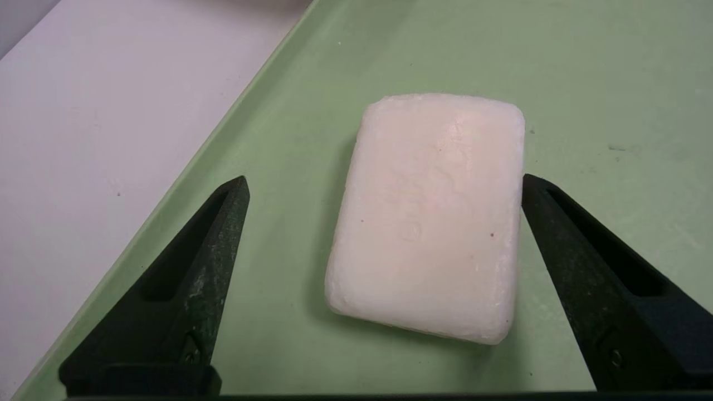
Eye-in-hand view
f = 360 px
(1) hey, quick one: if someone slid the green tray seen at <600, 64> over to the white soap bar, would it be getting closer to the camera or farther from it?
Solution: Closer.
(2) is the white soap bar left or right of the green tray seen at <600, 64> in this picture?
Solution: Left.
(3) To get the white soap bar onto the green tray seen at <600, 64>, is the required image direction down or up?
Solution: Up.
